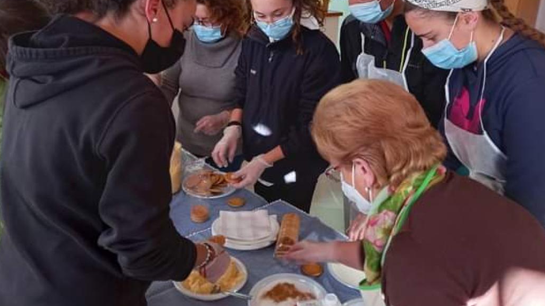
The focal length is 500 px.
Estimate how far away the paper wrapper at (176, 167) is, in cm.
173.8
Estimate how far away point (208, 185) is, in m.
1.732
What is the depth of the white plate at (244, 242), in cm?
142.2
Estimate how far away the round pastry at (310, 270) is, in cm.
132.6
